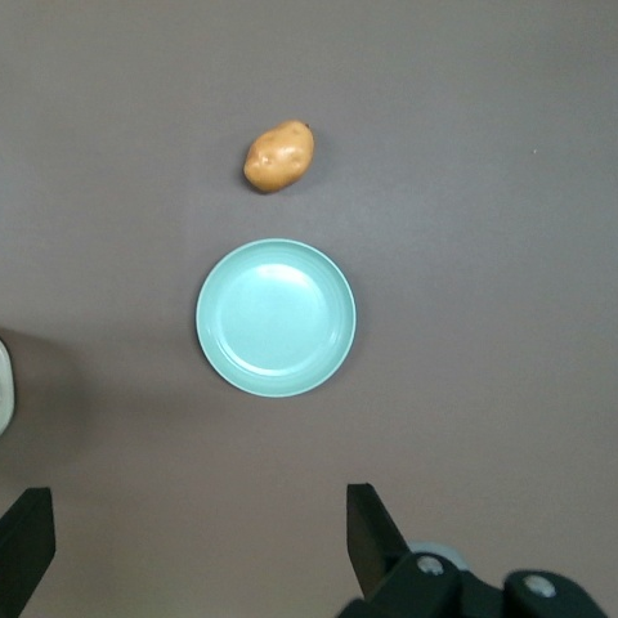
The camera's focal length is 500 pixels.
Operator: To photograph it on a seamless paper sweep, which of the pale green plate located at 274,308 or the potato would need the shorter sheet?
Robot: the potato
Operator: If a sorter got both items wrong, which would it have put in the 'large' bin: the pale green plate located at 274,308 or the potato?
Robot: the potato
